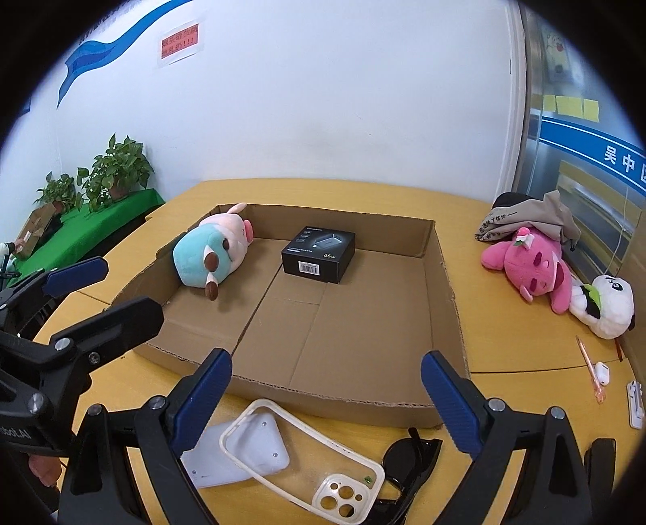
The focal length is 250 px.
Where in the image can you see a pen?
[590,364]

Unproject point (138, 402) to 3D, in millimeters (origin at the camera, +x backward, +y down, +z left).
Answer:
(-224, 159, 242)

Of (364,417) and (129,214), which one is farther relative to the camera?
(129,214)

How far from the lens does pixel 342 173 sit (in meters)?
0.907

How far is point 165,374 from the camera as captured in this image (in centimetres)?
26.3

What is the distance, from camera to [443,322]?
282mm

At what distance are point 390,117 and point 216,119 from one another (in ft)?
2.305

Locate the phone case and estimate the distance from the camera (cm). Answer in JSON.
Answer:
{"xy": [307, 456], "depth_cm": 20.1}

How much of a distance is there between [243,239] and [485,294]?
0.454 meters

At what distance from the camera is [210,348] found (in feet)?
0.976

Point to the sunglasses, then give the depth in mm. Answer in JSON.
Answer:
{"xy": [408, 465], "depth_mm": 180}

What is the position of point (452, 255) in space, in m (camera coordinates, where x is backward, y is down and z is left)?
(-0.489, -0.052, -0.280)

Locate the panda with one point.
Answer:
(606, 307)

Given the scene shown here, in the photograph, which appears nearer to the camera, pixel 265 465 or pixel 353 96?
pixel 265 465

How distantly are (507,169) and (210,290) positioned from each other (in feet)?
3.591

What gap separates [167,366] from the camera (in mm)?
248

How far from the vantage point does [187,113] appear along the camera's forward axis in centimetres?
79.2

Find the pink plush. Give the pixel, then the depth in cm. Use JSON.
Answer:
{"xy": [533, 267], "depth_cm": 33.6}

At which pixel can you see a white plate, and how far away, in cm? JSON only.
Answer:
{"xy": [242, 452], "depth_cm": 18.0}

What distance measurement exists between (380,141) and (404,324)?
2.441ft

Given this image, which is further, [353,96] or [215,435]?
[353,96]

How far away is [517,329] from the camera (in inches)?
12.47

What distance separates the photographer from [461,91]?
1.977ft
